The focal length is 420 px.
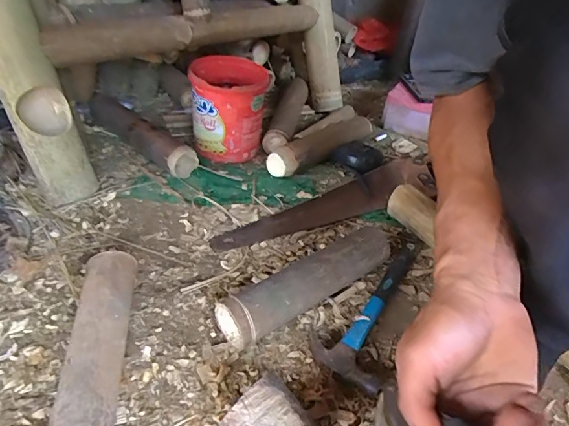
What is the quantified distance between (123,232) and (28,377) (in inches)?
9.32

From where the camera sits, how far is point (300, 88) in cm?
95.8

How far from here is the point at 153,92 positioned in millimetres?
989

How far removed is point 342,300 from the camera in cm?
56.2

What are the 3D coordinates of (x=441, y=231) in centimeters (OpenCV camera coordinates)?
(11.7, 1.4, 31.0)

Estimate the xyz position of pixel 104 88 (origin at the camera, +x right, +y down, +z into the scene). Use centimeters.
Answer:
(-36.2, -25.0, 84.6)

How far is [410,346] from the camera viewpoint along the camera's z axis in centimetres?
26.2

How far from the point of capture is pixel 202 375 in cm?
46.1

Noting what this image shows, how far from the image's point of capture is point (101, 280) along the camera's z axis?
0.465m

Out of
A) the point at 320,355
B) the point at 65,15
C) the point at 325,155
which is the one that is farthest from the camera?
the point at 325,155

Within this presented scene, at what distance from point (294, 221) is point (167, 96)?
19.86 inches

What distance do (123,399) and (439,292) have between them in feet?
1.102

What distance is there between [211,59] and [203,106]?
0.347 ft

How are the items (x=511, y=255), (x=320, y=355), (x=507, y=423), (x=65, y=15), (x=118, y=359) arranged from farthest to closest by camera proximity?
1. (x=65, y=15)
2. (x=320, y=355)
3. (x=118, y=359)
4. (x=511, y=255)
5. (x=507, y=423)

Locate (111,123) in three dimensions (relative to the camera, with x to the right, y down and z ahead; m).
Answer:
(-0.315, -0.162, 0.764)

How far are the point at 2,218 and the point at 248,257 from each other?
0.354 m

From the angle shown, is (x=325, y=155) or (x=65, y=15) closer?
(x=65, y=15)

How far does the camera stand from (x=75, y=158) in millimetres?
608

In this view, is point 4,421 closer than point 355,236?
Yes

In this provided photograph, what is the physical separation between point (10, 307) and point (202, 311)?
0.223m

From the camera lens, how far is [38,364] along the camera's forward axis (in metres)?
0.448

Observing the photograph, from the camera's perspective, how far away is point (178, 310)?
51.7 cm

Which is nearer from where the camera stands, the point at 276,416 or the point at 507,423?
the point at 507,423
